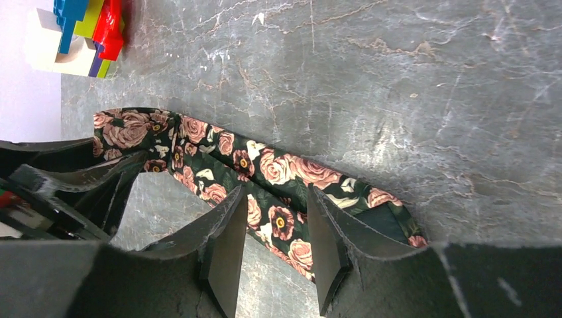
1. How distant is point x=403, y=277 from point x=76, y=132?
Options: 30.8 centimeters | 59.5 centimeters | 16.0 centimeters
59.5 centimeters
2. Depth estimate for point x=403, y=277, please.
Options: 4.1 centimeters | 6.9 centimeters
4.1 centimeters
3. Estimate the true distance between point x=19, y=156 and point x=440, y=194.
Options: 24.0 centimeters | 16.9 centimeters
24.0 centimeters
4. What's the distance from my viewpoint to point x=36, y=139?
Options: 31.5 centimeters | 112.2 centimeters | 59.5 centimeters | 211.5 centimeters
59.5 centimeters
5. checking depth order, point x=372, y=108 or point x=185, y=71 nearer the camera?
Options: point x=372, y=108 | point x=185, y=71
point x=372, y=108
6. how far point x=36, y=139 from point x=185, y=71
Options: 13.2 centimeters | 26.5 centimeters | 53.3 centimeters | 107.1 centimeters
53.3 centimeters
